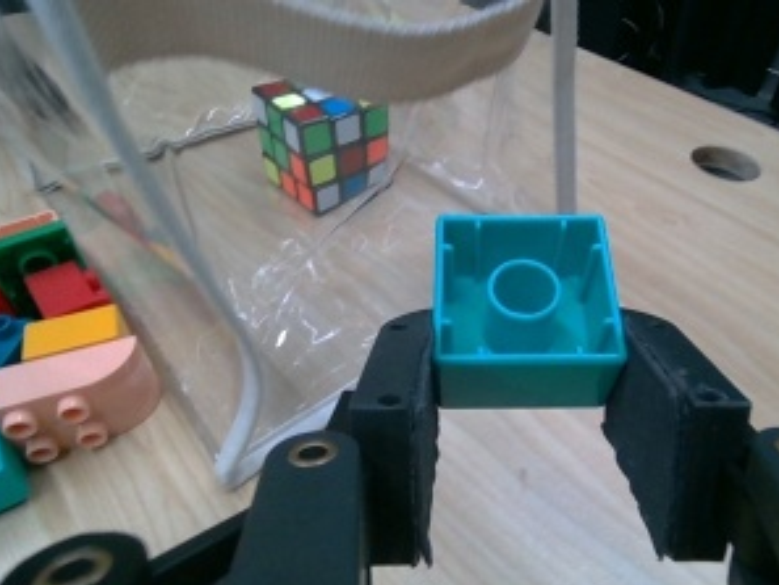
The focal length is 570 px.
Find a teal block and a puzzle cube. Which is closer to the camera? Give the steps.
Teal block: at (528, 323), depth ~ 9.4 cm
Puzzle cube: at (323, 132), depth ~ 29.7 cm
Depths: 9.4 < 29.7
Answer: teal block
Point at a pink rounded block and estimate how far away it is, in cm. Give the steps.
Position in the image: (69, 400)
Opposite edges: (59, 354), (86, 448)
Apparent size = sqrt((86 - 59)**2 + (448 - 354)**2) = 98 px
Physical size ~ 3.7 cm
Depth = focal length * physical size / apparent size = 570 * 3.7 / 98 = 21.5 cm
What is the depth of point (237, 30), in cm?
12.2
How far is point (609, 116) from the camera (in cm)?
44.7
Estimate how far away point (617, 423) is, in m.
0.094
